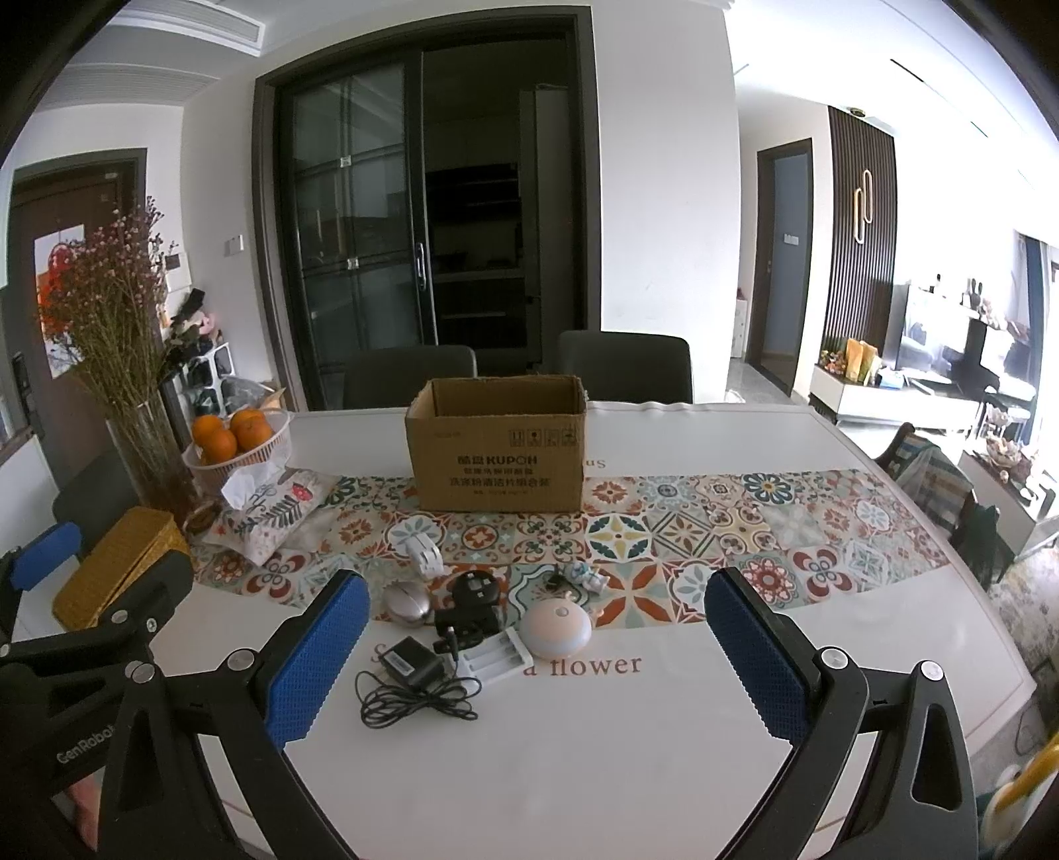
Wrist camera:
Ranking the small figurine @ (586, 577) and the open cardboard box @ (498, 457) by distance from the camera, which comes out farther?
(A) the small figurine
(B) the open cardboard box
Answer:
(B)
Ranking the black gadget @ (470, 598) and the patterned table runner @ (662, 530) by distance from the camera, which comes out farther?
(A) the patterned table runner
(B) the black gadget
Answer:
(A)
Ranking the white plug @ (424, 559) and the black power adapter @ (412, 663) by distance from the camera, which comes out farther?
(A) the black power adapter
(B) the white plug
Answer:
(B)
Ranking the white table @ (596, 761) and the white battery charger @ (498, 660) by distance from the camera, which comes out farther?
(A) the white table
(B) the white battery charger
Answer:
(B)
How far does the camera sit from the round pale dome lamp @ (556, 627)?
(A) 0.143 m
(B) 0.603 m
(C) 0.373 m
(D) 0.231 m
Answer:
(C)
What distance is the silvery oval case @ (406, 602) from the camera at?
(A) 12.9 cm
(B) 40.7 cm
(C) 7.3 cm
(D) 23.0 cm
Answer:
(B)
